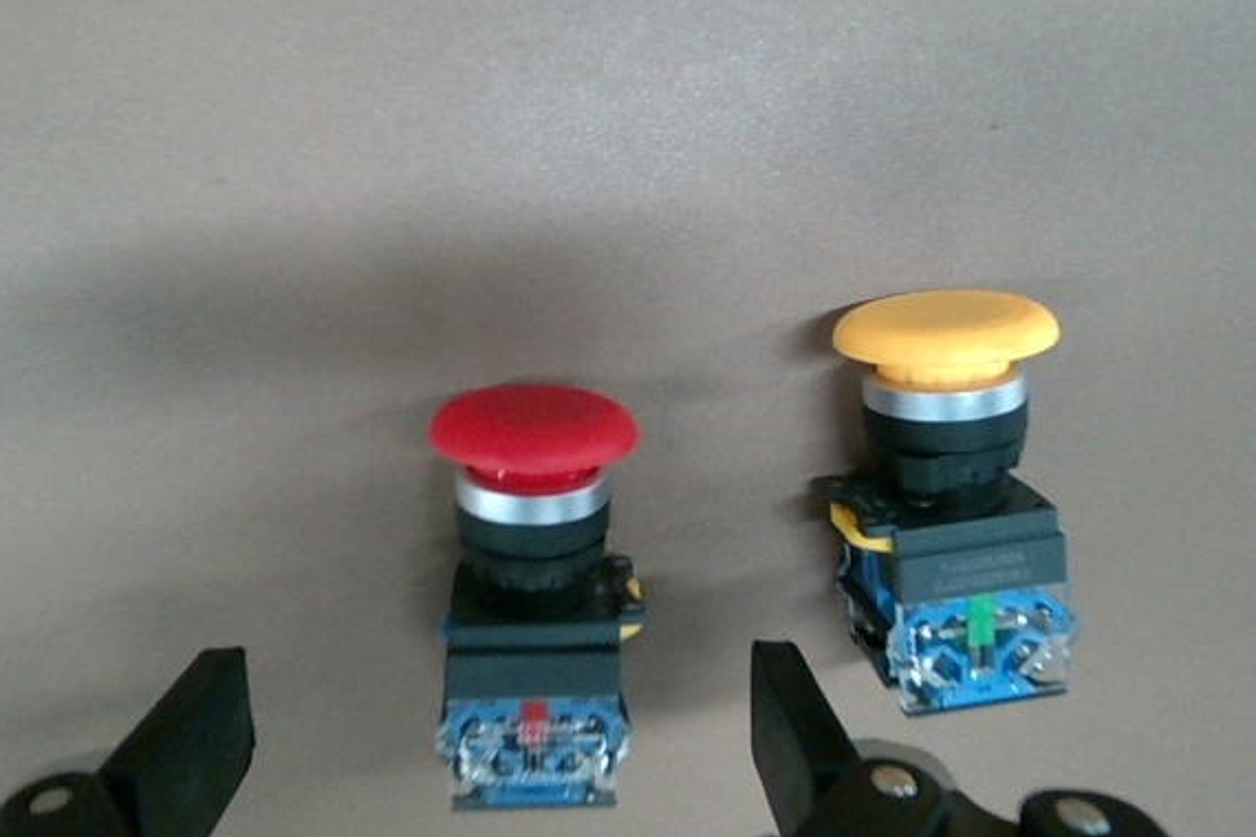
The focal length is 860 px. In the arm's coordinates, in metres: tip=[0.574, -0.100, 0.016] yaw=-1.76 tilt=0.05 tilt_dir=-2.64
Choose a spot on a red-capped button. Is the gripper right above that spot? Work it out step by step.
Red-capped button: at (529, 556)
Where the gripper would land: (499, 659)
Error right in the image ≈ 0.006 m
Error up in the image ≈ 0.023 m
Image right, in the arm's axes = (cos(yaw), sin(yaw)) = (cos(-1.76), sin(-1.76)) = (-0.188, -0.982)
Image up, in the arm's axes = (-sin(yaw), cos(yaw)) = (0.982, -0.188)
Move = error right * image right + error up * image up = 0.006 * (-0.188, -0.982) + 0.023 * (0.982, -0.188) = (0.021, -0.010) m
Target = tip + move = (0.574, -0.100) + (0.021, -0.010) = (0.595, -0.110) m
Distance to move = sqrt(0.021^2 + (-0.010)^2) = 0.023 m
Lined up (within 0.02 m)? 0.023 >= 0.02, so no
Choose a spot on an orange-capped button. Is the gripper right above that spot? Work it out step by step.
Orange-capped button: at (948, 490)
Where the gripper would land: (499, 659)
Error right in the image ≈ 0.082 m
Error up in the image ≈ 0.034 m
Image right, in the arm's axes = (cos(yaw), sin(yaw)) = (cos(-1.76), sin(-1.76)) = (-0.188, -0.982)
Image up, in the arm's axes = (-sin(yaw), cos(yaw)) = (0.982, -0.188)
Move = error right * image right + error up * image up = 0.082 * (-0.188, -0.982) + 0.034 * (0.982, -0.188) = (0.018, -0.087) m
Target = tip + move = (0.574, -0.100) + (0.018, -0.087) = (0.592, -0.187) m
Distance to move = sqrt(0.018^2 + (-0.087)^2) = 0.089 m
Lined up (within 0.02 m)? 0.089 >= 0.02, so no
